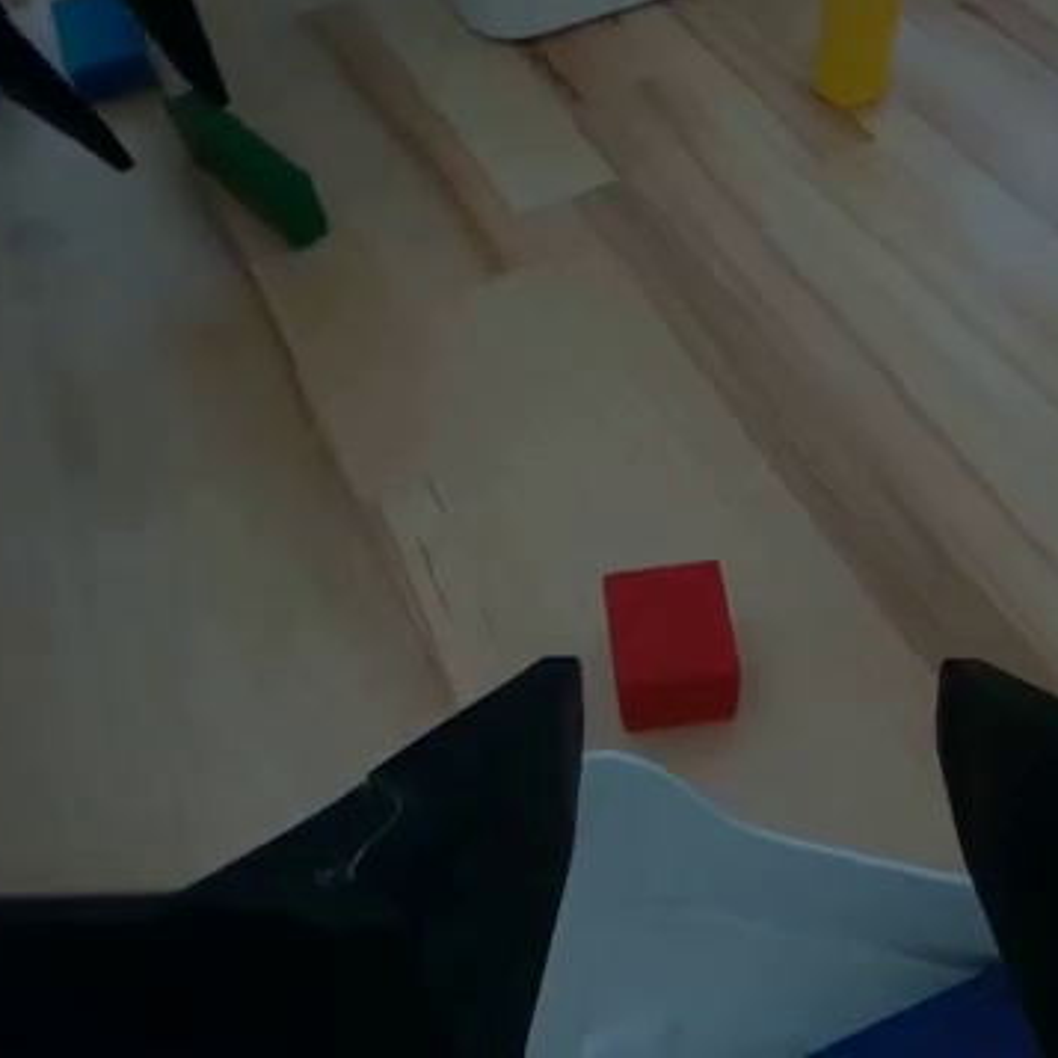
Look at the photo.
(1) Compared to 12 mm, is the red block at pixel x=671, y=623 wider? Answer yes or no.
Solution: yes
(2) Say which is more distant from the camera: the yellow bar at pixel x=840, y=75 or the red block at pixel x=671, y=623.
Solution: the yellow bar
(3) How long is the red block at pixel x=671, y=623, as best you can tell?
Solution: 1.5 in
